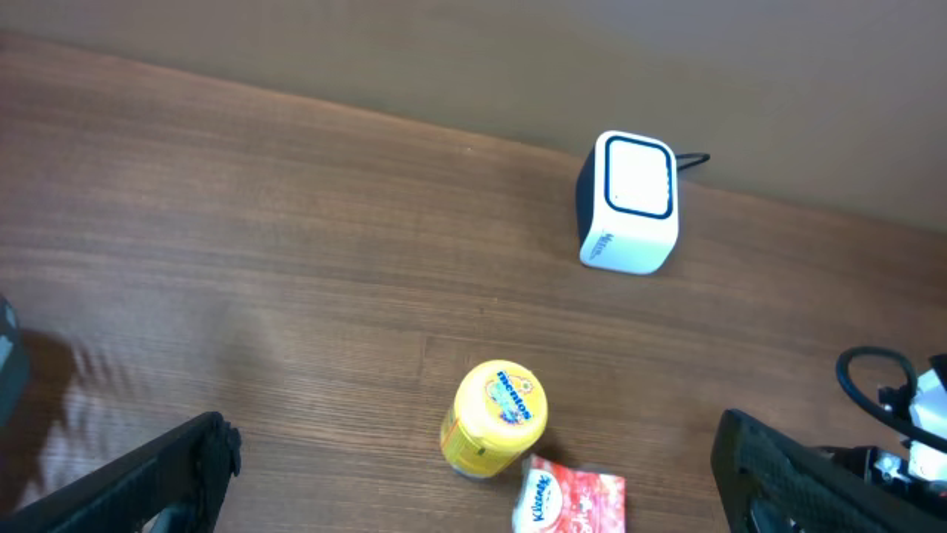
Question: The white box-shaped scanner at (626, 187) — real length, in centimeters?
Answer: Approx. 13.9 centimeters.

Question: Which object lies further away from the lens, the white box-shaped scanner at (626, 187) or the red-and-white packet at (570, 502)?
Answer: The white box-shaped scanner.

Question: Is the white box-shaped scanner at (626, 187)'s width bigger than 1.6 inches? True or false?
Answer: True.

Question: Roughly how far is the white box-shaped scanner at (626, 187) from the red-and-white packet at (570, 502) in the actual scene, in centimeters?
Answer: Approx. 29.0 centimeters.

